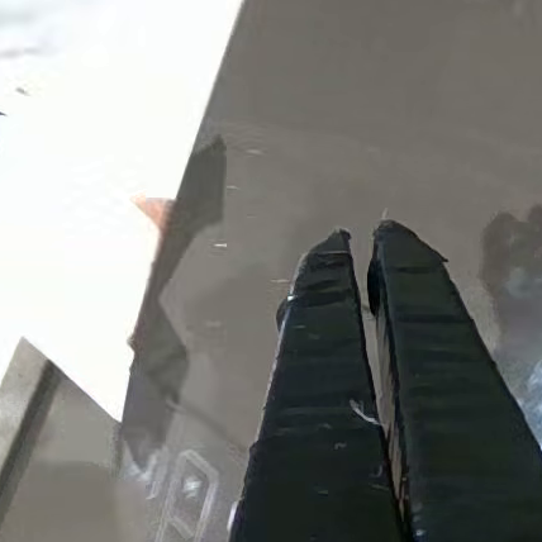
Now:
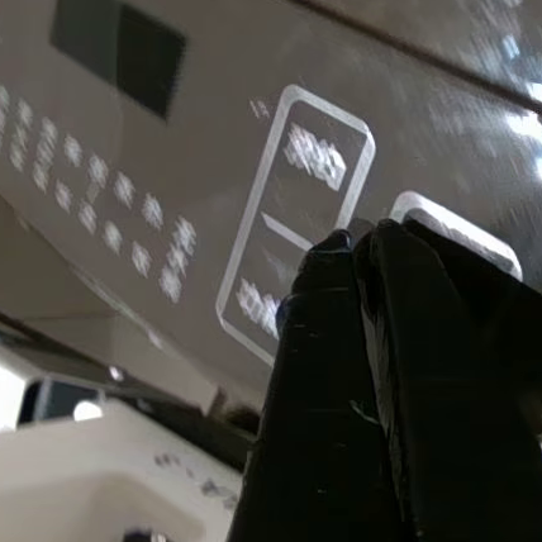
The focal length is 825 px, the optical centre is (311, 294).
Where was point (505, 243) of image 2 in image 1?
out of view
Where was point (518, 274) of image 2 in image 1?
out of view
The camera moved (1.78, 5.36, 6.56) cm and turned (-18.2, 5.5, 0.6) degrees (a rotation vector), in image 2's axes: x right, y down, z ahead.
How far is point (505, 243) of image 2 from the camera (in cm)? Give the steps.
Match in image 1: out of view, so can't triangulate
Depth by eye ≈ 12.7 cm
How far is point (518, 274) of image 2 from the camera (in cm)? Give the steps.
Match in image 1: out of view, so can't triangulate
Depth by eye ≈ 12.5 cm
